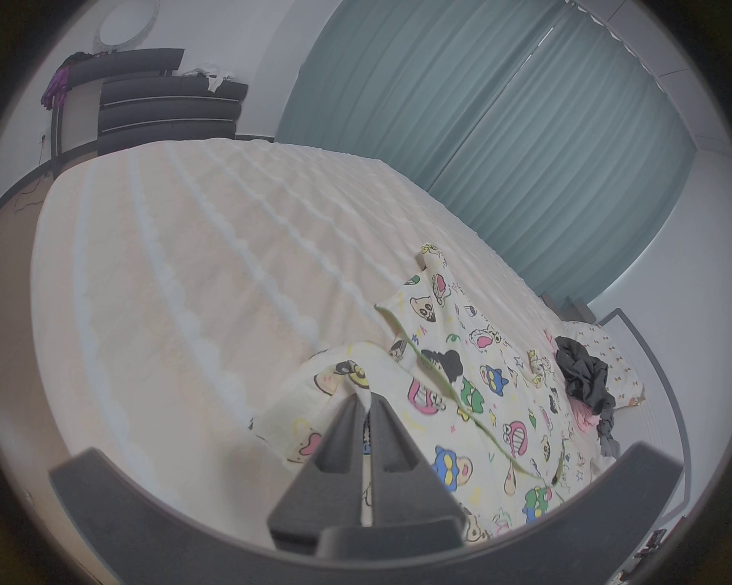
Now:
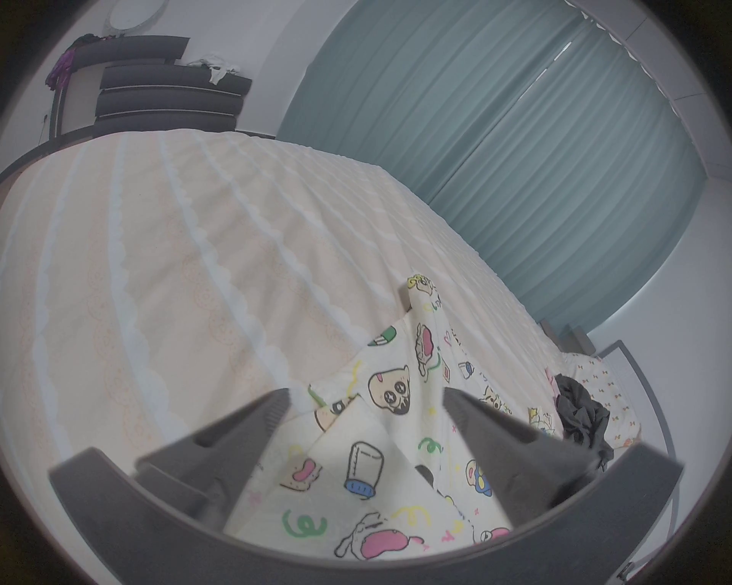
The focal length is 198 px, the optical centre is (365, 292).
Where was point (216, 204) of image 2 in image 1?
[281, 199]
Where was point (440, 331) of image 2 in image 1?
[449, 281]
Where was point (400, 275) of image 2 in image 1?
[414, 248]
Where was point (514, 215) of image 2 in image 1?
[508, 196]
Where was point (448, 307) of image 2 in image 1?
[452, 270]
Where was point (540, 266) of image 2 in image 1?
[536, 242]
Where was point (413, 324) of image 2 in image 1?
[429, 276]
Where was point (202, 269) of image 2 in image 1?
[293, 239]
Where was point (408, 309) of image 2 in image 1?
[424, 268]
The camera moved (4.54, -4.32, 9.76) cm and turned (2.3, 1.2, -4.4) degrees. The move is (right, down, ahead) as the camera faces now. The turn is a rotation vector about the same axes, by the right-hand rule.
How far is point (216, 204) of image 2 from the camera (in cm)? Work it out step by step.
In image 1: (281, 199)
Lens distortion: too large to triangulate
Depth by eye ≈ 18.3 cm
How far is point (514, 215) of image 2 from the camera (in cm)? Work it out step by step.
In image 1: (508, 196)
Lens distortion: too large to triangulate
Depth by eye ≈ 107.4 cm
